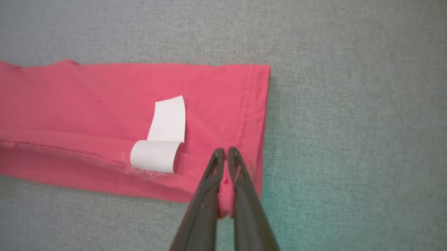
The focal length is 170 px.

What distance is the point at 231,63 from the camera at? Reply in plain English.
Looks like 15 cm.

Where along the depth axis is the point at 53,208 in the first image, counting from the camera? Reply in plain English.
I'd say 16 cm.

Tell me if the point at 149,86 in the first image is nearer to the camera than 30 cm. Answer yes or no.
Yes.

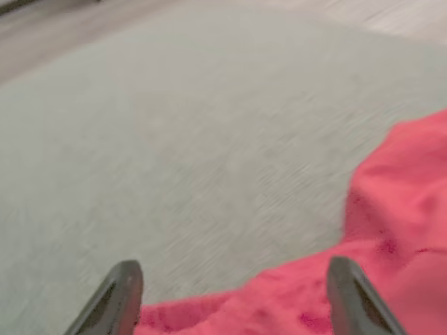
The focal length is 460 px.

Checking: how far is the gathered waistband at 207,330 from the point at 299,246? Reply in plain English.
The distance is about 6 cm.

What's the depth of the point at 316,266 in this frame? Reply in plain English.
It's roughly 16 cm from the lens.

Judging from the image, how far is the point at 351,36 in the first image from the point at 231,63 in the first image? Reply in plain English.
Approximately 11 cm.

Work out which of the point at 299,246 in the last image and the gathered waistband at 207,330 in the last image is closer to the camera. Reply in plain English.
The nearer one is the gathered waistband at 207,330 in the last image.

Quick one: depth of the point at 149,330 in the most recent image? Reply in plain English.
16 cm from the camera.

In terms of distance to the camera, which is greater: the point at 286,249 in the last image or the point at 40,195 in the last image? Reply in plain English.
The point at 40,195 in the last image, it's more distant.

